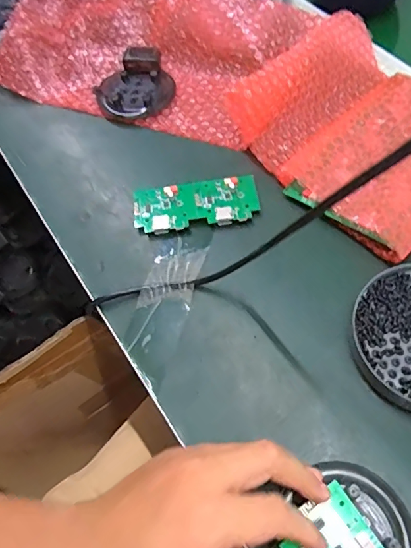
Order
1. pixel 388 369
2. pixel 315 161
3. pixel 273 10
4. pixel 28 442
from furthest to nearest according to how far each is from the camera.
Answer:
1. pixel 28 442
2. pixel 273 10
3. pixel 315 161
4. pixel 388 369

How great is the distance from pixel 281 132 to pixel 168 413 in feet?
0.956

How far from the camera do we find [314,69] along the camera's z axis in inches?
17.81

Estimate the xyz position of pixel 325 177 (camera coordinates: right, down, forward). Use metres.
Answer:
(0.112, -0.090, 0.417)

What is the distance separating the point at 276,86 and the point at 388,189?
5.73 inches

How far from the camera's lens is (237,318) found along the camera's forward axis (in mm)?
380

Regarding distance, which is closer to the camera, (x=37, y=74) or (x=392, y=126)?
(x=392, y=126)

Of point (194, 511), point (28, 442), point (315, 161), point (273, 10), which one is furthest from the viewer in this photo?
point (28, 442)

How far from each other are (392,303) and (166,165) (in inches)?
9.96

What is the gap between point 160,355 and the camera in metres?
0.372

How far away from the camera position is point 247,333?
373 mm

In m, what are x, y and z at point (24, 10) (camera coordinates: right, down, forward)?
(-0.211, -0.308, 0.528)

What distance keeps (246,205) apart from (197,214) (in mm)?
47

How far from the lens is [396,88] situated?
0.472 metres

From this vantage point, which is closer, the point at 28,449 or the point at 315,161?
the point at 315,161

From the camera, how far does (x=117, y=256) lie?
42.5 centimetres

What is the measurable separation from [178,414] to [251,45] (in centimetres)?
40.3

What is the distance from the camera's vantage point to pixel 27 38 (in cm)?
53.5

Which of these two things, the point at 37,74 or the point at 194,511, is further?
the point at 37,74

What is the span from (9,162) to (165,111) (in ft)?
0.581

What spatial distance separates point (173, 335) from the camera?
380mm

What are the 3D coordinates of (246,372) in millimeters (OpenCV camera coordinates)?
(32, 76, 358)

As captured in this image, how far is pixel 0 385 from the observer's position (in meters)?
0.493
